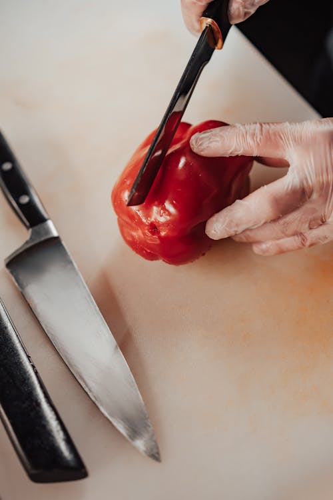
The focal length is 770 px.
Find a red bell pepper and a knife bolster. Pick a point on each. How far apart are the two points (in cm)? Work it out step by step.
Red bell pepper: at (178, 199), depth ≈ 51.6 cm
Knife bolster: at (36, 238), depth ≈ 54.5 cm
Gap in the image plane ≈ 10.4 cm
Depth gap = 54.5 − 51.6 = 2.9 cm
Straight-line distance = √(gap in the image plane² + depth gap²) = √(10.4² + 2.9²) = 10.8 cm
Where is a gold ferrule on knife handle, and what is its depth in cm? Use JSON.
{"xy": [213, 33], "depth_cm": 51.4}
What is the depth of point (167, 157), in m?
0.529
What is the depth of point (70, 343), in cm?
51.6
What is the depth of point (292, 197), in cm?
51.9
